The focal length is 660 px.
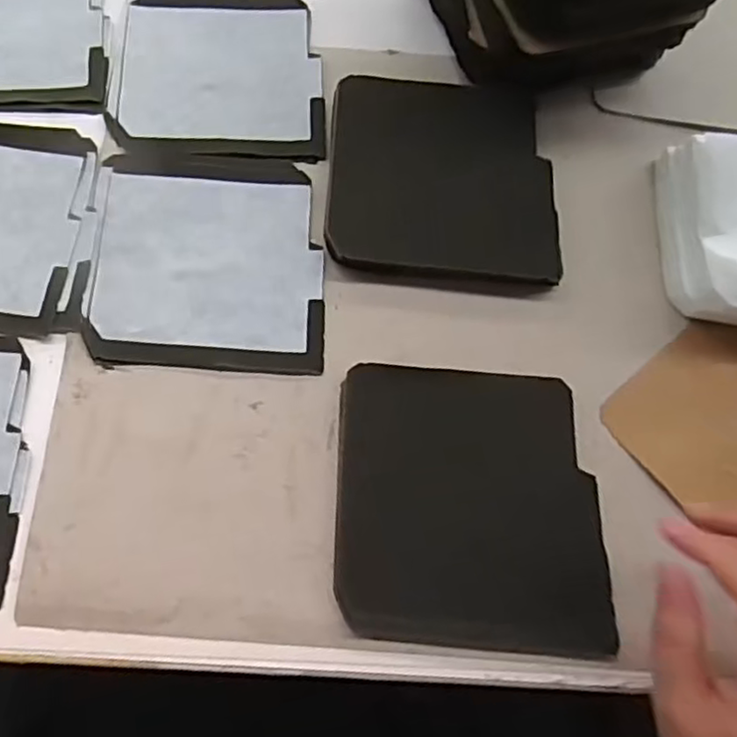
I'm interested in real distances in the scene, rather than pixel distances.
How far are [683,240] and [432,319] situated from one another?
0.153 meters

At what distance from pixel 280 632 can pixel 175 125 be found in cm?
29.8

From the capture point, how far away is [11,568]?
329 millimetres

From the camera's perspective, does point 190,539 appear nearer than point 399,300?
Yes

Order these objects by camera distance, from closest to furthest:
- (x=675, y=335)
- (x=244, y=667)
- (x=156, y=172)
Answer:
(x=244, y=667), (x=156, y=172), (x=675, y=335)

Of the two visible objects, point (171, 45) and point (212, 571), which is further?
point (171, 45)

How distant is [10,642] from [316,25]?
41.1 centimetres

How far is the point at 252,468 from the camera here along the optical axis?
1.194ft

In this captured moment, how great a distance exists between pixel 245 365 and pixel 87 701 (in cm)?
28.5

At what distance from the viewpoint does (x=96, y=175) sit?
378mm

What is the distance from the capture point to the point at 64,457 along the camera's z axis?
34.4 centimetres

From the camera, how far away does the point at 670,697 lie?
333 mm

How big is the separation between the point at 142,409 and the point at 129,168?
15.2 cm

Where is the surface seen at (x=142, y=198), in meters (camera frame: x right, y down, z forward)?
(-0.138, -0.103, 0.379)

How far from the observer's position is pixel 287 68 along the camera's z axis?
0.416 metres

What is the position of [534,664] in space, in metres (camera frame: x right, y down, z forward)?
(0.078, 0.142, 0.369)

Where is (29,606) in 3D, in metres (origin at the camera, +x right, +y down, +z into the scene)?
(-0.169, 0.118, 0.327)

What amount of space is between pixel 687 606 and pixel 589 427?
0.322 ft

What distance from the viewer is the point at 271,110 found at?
406 mm

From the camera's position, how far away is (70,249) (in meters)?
0.368

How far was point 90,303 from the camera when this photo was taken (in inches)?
14.28

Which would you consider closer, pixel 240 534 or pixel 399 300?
pixel 240 534

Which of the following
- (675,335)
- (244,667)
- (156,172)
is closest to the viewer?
(244,667)
